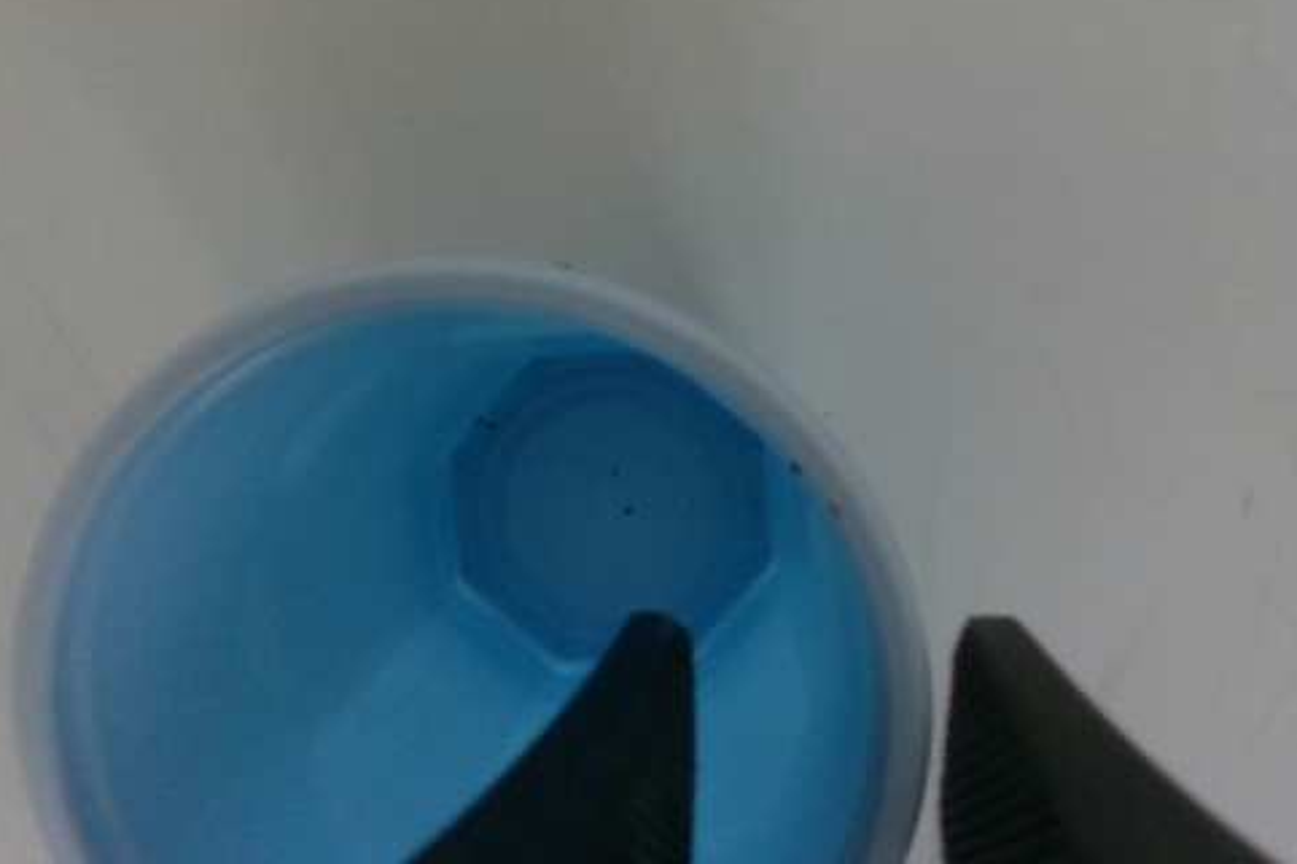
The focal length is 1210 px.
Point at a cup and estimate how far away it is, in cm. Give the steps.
Location: (439, 598)
Endpoints: (36, 565), (900, 565)
Size in the image = 900 − 36 = 864 px
Real size ≈ 11.5 cm
Depth = focal length × real size / size in the image = 1210 × 11.5 / 864 = 16.1 cm
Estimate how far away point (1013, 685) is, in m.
0.099
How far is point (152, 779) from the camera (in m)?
0.123
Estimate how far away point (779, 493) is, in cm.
16.1
